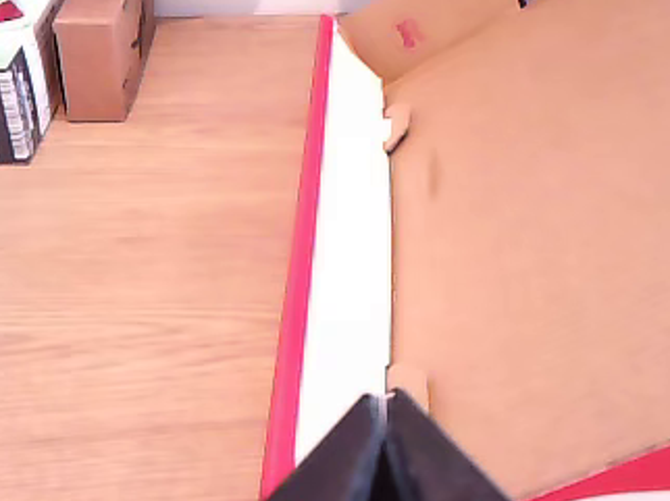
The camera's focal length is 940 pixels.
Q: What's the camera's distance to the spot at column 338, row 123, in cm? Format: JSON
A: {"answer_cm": 39.1}
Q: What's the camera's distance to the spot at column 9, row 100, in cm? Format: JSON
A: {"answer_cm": 42.4}
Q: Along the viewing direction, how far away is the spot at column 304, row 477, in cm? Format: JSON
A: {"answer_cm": 10.5}
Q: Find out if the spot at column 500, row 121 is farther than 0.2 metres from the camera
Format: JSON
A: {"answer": true}
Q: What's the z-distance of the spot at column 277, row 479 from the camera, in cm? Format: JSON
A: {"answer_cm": 23.4}
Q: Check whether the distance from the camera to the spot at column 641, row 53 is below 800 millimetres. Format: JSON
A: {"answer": true}
